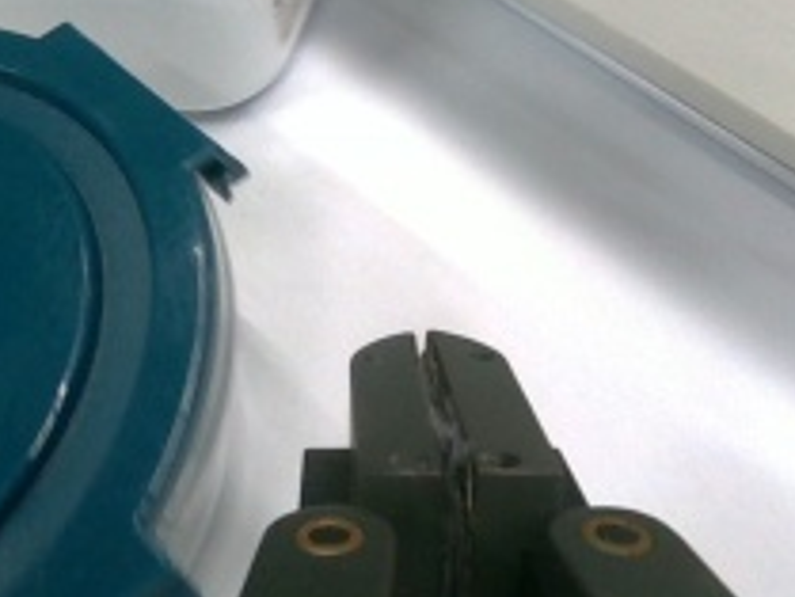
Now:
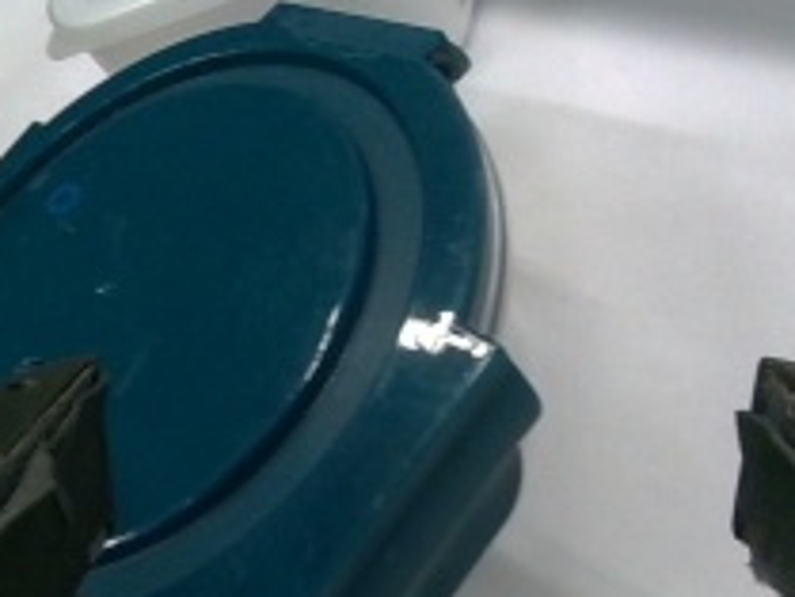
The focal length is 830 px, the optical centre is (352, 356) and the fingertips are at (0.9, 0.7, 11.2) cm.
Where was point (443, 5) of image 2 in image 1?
[261, 43]
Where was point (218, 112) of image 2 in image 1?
out of view
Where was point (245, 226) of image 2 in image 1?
out of view
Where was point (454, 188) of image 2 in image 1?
[166, 385]
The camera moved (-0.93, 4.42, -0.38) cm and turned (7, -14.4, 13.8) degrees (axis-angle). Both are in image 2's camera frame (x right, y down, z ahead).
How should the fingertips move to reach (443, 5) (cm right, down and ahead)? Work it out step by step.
Same point in image 1: (261, 43)
Lens distortion: small
Corrected for the turn = (261, 43) rotated by (-7, 14.4, -13.8) degrees = (411, 160)
Parallax in y = 160 - 5 = 155 px
Pixels from centre = 160 - 356 = -196 px
Depth = (focal length * move down - pixels from centre * move ahead) / parallax = (830 * 4.42 - (-196) * (-0.38)) / 155 = (3668.6 - 74.48) / 155 = 3594.12 / 155 = 23.2 cm
Right of the camera = (x - centre x) * depth / focal length = (443 - 352) * 23.2 / 830 = 2.5 cm
Down from the camera = (y - centre y) * depth / focal length = (5 - 356) * 23.2 / 830 = -9.8 cm
From the fingertips = (right, down, depth) - fingertips = (2.5, -9.8, 23.2) - (0.9, 0.7, 11.2) = (1.6, -10.5, 12.0) cm
Between the fingers? no
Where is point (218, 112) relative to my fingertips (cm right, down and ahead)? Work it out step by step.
Same point in image 1: out of view, so can't triangulate
Estimated depth ≈ 17.3 cm
Right of the camera = (x - centre x) * depth / focal length = (218 - 352) * 17.3 / 830 = -2.8 cm
Down from the camera = (y - centre y) * depth / focal length = (112 - 356) * 17.3 / 830 = -5.1 cm
From the fingertips = (right, down, depth) - fingertips = (-2.8, -5.1, 17.3) - (0.9, 0.7, 11.2) = (-3.7, -5.8, 6.1) cm
Between the fingers? no
